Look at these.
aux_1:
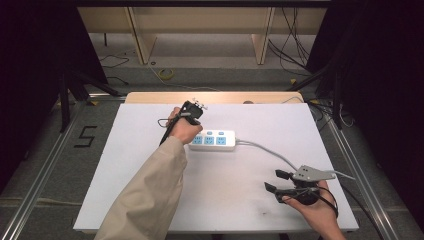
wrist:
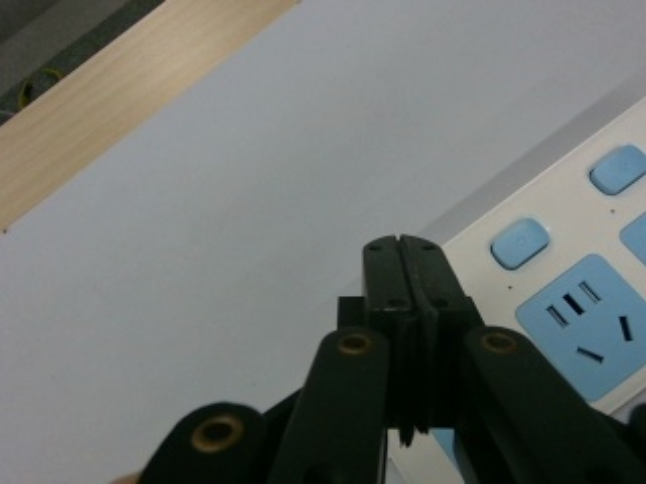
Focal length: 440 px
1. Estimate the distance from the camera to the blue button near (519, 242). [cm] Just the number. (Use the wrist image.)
14.5
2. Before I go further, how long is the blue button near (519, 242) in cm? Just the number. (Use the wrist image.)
1.9
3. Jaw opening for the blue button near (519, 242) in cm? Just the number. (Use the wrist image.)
1.3
